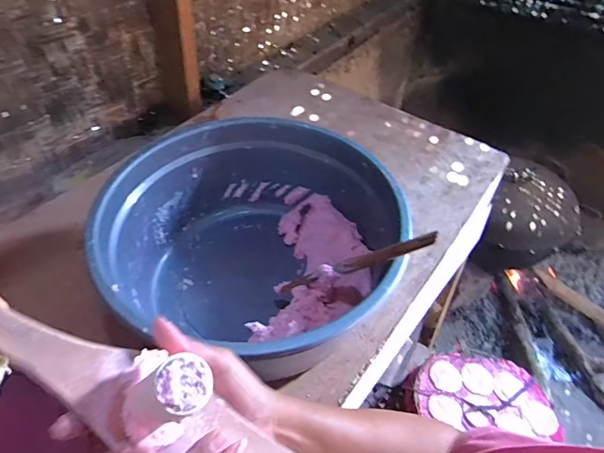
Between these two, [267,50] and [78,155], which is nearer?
[78,155]

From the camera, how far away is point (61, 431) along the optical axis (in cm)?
27.3

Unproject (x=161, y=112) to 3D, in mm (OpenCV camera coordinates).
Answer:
(-362, -294, 1115)

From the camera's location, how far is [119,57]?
98.6cm

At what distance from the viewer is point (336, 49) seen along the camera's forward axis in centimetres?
145.0

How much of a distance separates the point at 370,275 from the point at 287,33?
1065mm

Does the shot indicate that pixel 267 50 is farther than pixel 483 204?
Yes

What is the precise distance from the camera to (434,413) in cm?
103.9

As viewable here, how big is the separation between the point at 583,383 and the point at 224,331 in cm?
153.6

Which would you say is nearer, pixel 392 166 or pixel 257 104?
pixel 392 166

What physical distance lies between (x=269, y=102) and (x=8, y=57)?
52.6 cm

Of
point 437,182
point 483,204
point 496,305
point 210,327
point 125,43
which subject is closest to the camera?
point 210,327

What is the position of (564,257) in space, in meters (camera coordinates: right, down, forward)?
(1.124, 0.135, 1.851)

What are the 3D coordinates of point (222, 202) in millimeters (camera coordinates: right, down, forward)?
(-144, -43, 783)

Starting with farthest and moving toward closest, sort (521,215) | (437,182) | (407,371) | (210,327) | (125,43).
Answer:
(521,215) → (407,371) → (125,43) → (437,182) → (210,327)

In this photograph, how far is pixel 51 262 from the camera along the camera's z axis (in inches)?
29.98

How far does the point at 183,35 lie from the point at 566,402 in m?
1.698

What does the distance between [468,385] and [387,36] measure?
54.30 inches

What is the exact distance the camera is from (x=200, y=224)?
773 millimetres

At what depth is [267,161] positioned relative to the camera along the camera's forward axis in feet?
2.485

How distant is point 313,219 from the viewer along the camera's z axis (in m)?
0.742

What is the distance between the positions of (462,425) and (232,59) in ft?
3.812

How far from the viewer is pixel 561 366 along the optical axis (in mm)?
1627
